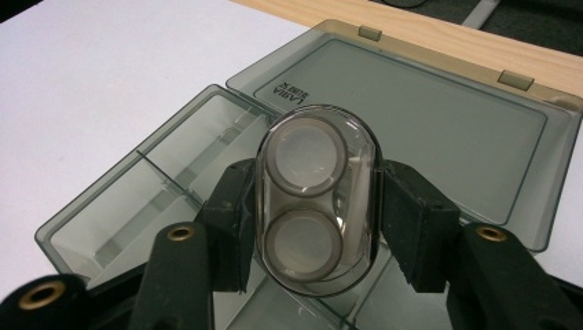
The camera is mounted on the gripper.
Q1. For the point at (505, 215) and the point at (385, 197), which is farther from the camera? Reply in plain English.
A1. The point at (505, 215) is more distant.

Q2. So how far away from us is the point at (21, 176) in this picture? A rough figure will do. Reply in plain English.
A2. Depth: 224 mm.

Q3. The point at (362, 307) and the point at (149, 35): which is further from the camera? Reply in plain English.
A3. It's the point at (149, 35).

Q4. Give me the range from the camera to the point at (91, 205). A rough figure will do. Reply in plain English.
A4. 160 mm, roughly.

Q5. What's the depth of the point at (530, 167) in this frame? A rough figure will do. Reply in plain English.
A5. Depth: 172 mm.

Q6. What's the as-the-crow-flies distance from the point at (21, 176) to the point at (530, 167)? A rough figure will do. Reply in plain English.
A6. Looks like 347 mm.

